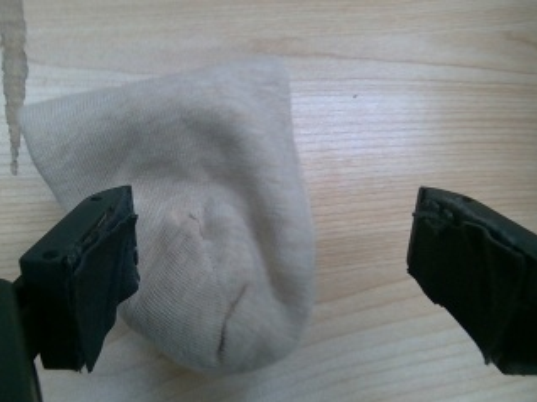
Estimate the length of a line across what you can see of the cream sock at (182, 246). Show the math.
Real span ≈ 10.9 cm
Edge pixels: (149, 80), (207, 370)
Span in the image = √((207 − 149)² + (370 − 80)²) = 296 px
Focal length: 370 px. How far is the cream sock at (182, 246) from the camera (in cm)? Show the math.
Distance from the camera = focal length × real span / span in the image = 370 × 10.9 / 296 = 13.6 cm
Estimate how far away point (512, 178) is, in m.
0.16
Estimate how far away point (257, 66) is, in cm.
14.4
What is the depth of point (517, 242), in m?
0.07
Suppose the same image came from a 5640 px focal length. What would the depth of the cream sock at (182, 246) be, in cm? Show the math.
Distance from the camera = focal length × real span / span in the image = 5640 × 10.9 / 296 = 207.7 cm
